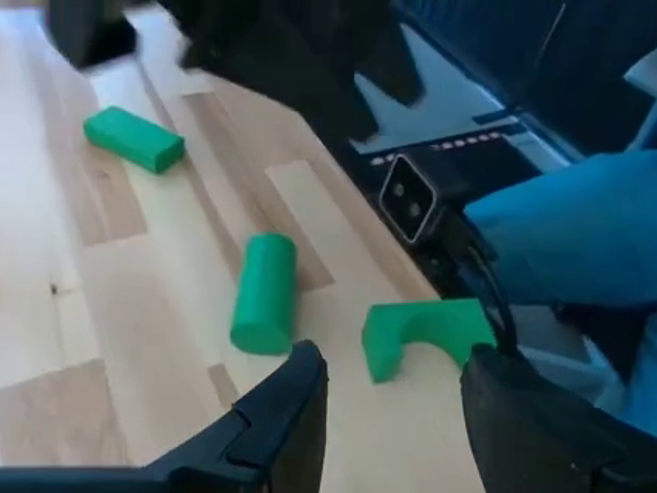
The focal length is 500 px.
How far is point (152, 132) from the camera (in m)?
0.331
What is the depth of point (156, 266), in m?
0.281
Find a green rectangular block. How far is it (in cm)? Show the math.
Position in the image: (119, 132)
Opposite edges: (88, 117), (178, 159)
Size in the image = √((178 - 88)² + (159 - 117)²) = 99 px
Actual size ≈ 6.5 cm
Depth = focal length · actual size / size in the image = 500 · 6.5 / 99 = 32.8 cm
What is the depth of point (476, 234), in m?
0.283
